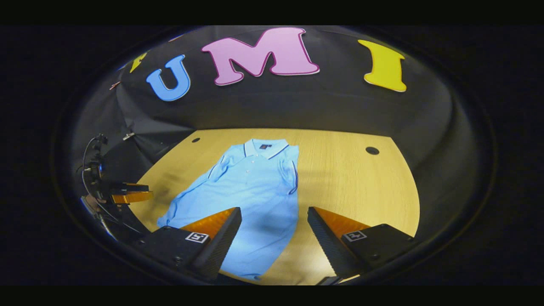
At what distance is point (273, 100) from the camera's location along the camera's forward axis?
0.47m

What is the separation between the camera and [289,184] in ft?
1.18

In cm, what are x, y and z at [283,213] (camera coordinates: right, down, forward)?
(2.7, 15.9, 30.1)

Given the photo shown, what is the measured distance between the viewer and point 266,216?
0.30 meters

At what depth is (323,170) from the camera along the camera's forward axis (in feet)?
1.28

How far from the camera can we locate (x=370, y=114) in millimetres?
408

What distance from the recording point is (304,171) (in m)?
0.40

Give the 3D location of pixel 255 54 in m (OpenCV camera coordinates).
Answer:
(-0.053, -0.358, 0.302)

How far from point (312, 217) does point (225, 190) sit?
31.2 cm

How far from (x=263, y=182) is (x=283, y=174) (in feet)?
0.21

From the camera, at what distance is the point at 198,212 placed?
31.4 cm

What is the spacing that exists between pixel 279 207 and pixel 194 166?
1.292 ft

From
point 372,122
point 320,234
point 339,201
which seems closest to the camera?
point 320,234

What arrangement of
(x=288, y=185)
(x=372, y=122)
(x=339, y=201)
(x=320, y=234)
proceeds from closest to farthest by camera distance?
(x=320, y=234), (x=339, y=201), (x=288, y=185), (x=372, y=122)

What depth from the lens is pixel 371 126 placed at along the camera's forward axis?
1.509 ft

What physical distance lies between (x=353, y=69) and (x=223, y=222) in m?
0.51

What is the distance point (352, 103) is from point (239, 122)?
51.7cm

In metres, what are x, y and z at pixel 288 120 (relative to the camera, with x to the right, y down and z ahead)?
(0.068, -0.180, 0.567)

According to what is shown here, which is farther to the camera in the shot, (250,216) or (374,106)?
(374,106)

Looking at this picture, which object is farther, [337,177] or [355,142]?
[355,142]

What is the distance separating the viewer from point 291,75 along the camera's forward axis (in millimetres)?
360

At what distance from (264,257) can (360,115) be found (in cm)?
60.4

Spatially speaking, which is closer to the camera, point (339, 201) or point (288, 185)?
point (339, 201)
